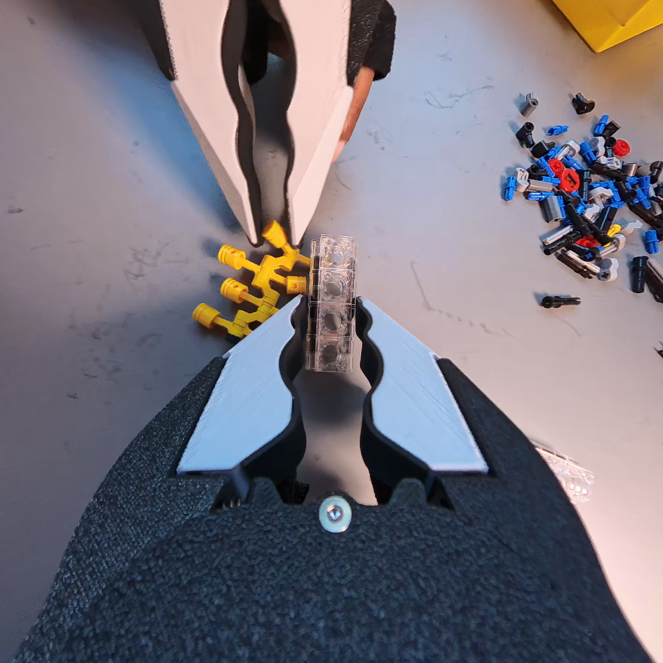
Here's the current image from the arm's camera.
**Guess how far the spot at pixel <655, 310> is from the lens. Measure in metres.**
I'd say 0.186 m.

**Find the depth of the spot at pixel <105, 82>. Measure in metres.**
Looks like 0.167 m.

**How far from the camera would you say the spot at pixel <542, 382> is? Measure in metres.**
It's 0.166 m away.

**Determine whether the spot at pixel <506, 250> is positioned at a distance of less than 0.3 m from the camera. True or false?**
true

